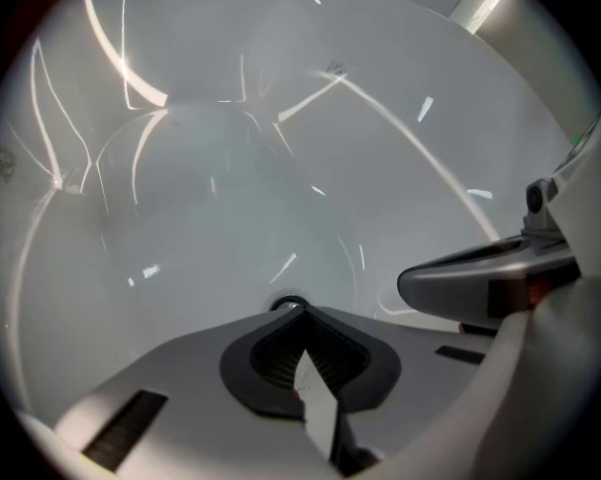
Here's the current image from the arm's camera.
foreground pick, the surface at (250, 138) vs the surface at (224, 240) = The surface at (224, 240).
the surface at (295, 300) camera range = 20 cm.
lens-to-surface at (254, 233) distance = 22 cm.
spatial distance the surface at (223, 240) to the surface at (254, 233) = 5 cm.
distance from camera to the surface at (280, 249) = 23 cm.
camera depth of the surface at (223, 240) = 20 cm.
